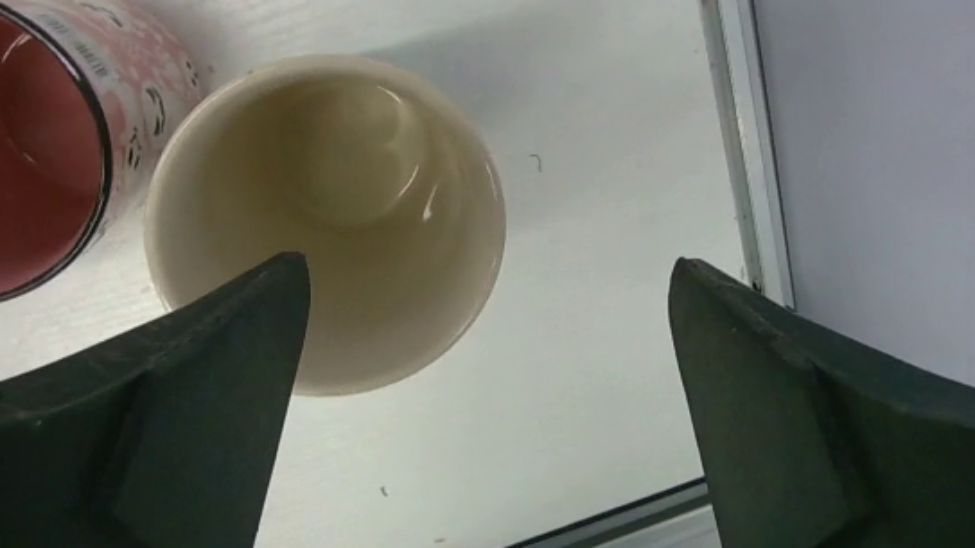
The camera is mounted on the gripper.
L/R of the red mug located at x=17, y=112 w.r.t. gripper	left
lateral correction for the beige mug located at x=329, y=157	left
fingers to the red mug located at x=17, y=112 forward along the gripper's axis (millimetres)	120
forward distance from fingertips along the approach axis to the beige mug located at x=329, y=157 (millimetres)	124
